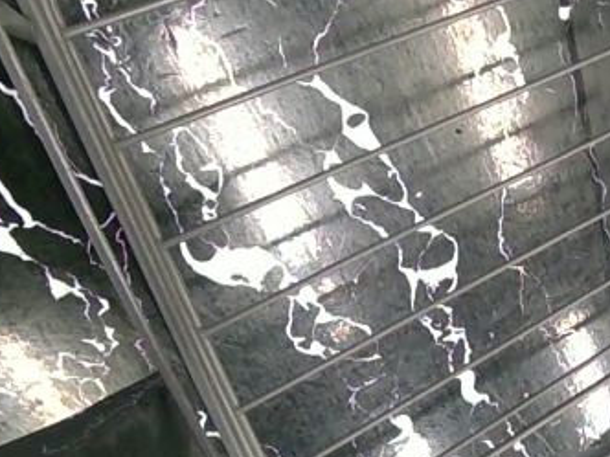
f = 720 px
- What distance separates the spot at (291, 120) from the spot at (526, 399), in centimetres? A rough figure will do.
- 17 centimetres.
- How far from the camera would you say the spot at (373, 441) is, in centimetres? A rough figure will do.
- 28 centimetres.
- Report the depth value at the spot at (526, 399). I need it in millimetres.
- 308 millimetres.
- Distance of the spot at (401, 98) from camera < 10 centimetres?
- No.
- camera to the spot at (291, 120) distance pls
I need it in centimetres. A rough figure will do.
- 24 centimetres.
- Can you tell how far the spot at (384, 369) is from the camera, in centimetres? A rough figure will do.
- 28 centimetres.
